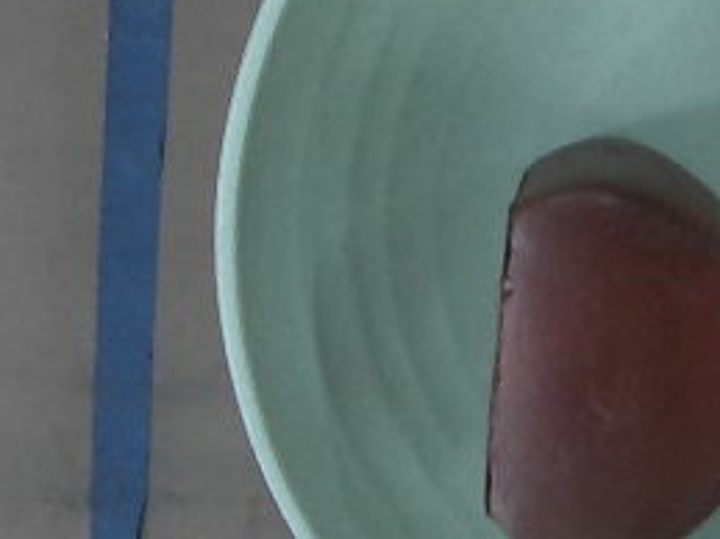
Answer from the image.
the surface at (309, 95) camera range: 201 mm
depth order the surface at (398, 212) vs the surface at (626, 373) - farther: the surface at (398, 212)
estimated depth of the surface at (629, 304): 180 mm
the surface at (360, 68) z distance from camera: 204 mm
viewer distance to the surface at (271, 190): 203 mm
